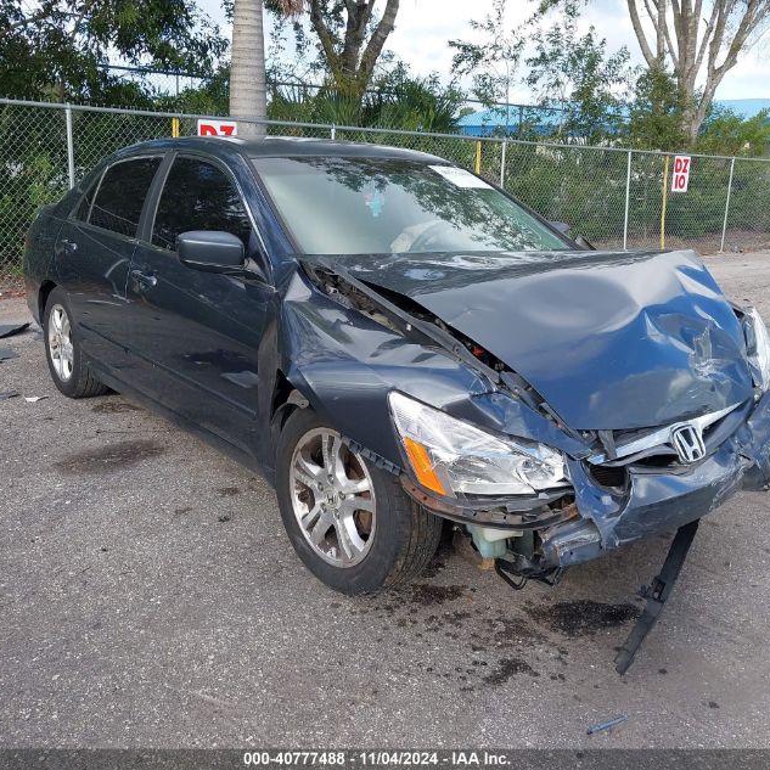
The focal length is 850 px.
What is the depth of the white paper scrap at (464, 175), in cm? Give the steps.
Opposite edges: (428, 166), (493, 188)
Physical span ≈ 38.6 cm
Span in pixels = √((493 - 428)² + (188 - 166)²) = 69 px
Depth = focal length × physical span / span in pixels = 850 × 38.6 / 69 = 475.5 cm
